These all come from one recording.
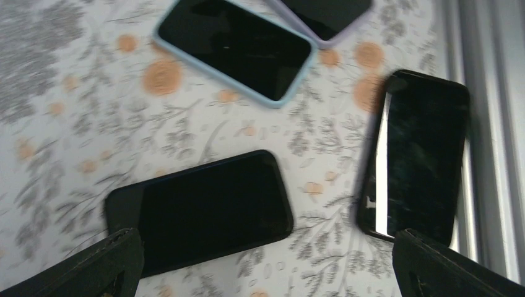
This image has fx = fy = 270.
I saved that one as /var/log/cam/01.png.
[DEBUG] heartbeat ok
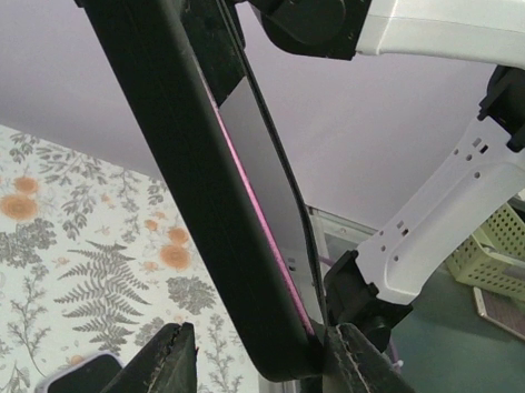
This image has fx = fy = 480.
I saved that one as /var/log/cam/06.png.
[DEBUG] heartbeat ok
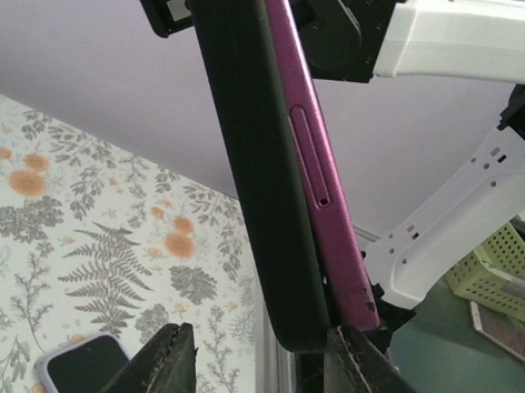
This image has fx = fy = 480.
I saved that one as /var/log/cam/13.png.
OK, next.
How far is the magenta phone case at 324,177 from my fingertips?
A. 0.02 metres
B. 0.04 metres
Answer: B
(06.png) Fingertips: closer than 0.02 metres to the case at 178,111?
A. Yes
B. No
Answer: B
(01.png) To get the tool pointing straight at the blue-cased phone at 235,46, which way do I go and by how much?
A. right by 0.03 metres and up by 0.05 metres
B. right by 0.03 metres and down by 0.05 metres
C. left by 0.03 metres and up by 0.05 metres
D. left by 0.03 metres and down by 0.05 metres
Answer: C
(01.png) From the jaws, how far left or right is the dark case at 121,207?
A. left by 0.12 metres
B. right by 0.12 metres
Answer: A
